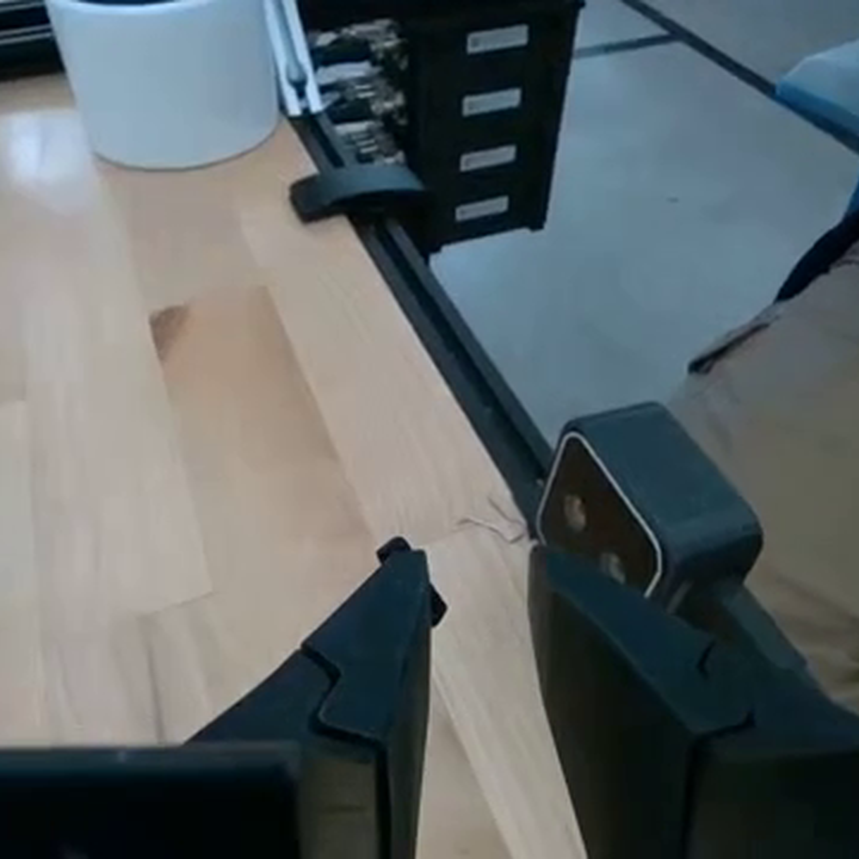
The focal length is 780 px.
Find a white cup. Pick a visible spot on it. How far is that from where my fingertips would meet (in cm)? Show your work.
Where the fingertips would meet: pixel (471, 573), depth ≈ 11.0 cm
White cup: pixel (168, 70), depth ≈ 34.0 cm
Ahead = object depth − fingertip depth = 34.0 − 11.0 = 23.0 cm
Right of the fingertips ≈ -11.3 cm
Down from the fingertips ≈ -18.2 cm
Distance = √(ahead² + right² + down²) = √(23.0² + (-11.3)² + (-18.2)²) = 31.4 cm
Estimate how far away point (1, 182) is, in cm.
36.6
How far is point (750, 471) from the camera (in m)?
0.49
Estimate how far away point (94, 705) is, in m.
0.19
